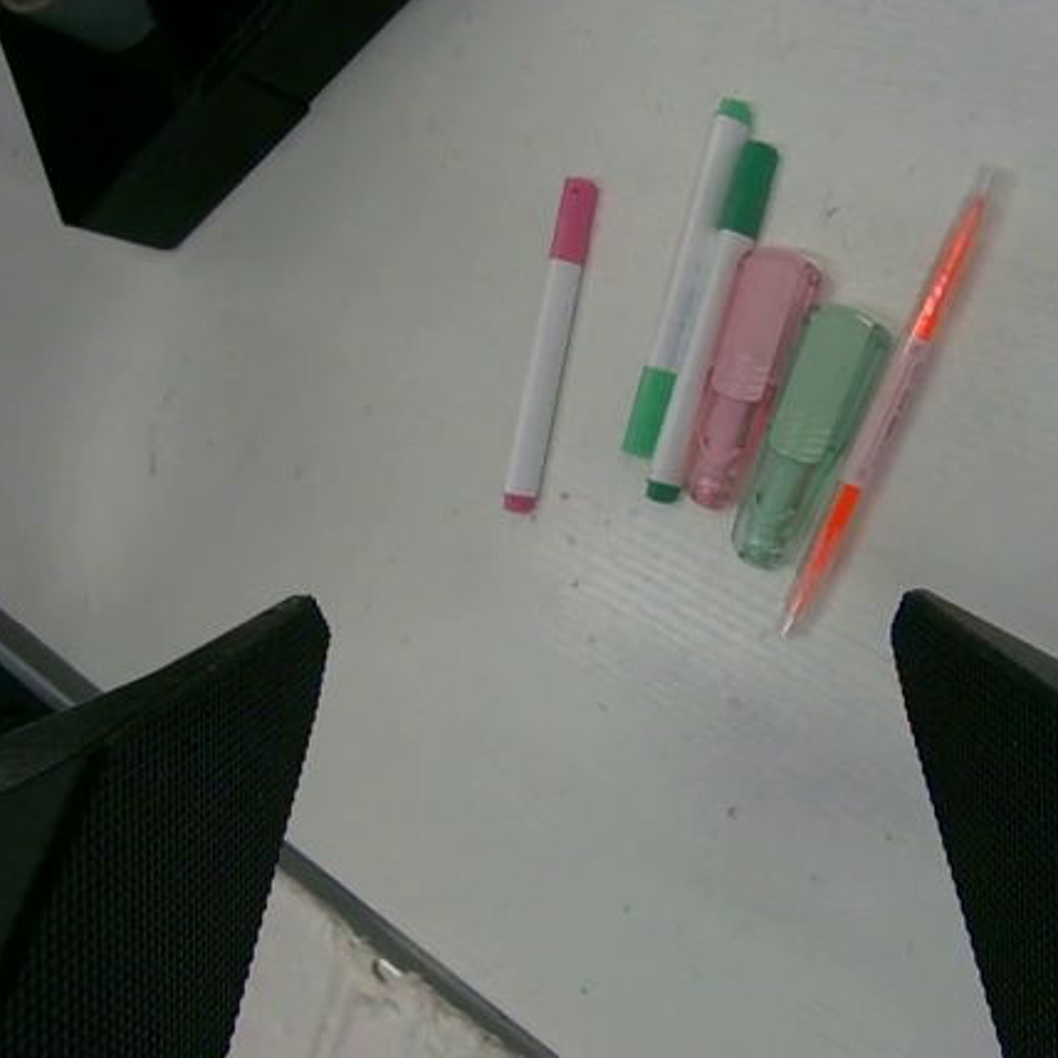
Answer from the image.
Question: Hey, how wide's the green marker at pixel 841,352?
Answer: 0.024 metres

Question: Which of these is closer to the viewer: the pink marker at pixel 574,228 or the green marker at pixel 841,352?
Answer: the green marker

Question: Please estimate the real-world length of the green marker at pixel 841,352, taking its longest visible dimension.
Answer: 0.085 metres

